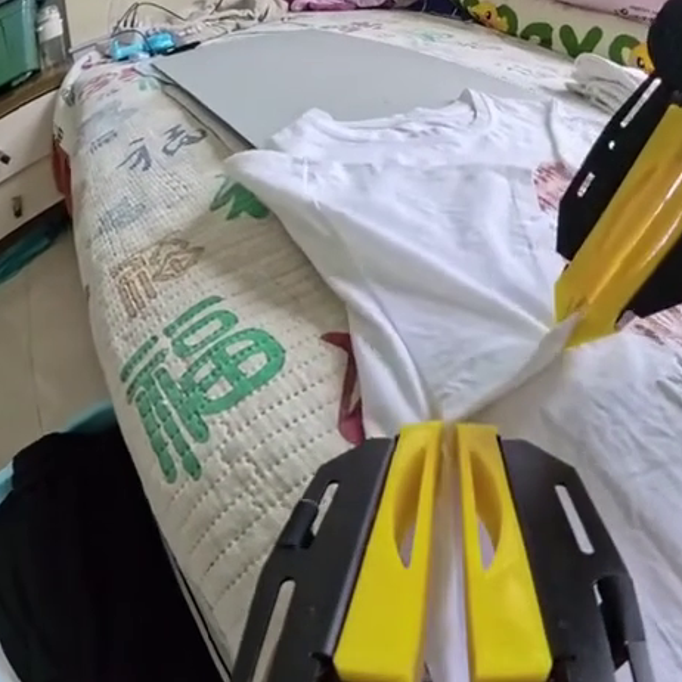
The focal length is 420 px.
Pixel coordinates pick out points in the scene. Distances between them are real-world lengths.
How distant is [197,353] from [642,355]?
280mm

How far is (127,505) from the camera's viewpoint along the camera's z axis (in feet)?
1.332

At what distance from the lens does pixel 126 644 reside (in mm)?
300

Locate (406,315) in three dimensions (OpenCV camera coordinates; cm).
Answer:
(3.9, -1.6, 24.8)

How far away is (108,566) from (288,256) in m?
0.339

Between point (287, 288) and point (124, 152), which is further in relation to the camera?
point (124, 152)

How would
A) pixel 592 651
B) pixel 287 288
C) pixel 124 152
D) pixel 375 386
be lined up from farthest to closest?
pixel 124 152
pixel 287 288
pixel 375 386
pixel 592 651

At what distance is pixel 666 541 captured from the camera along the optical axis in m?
0.134

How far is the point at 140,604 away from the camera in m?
0.331

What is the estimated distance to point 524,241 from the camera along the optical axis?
0.952 ft

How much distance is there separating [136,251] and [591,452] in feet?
1.292

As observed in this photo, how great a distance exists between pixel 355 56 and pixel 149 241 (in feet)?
2.156

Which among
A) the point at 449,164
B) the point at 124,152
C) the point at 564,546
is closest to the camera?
the point at 564,546

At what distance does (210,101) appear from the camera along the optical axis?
0.584 metres

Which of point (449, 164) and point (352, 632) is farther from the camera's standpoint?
point (449, 164)

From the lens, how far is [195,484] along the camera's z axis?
8.24 inches

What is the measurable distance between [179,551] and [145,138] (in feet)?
1.932

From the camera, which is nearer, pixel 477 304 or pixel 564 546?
pixel 564 546

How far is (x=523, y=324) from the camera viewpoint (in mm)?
232

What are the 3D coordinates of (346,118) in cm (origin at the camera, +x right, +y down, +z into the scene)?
(-0.5, -27.0, 48.0)

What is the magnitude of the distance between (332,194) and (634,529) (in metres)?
0.323

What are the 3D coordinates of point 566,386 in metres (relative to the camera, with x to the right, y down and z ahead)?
(0.120, 0.021, 0.200)

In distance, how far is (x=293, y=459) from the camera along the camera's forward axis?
20.1cm
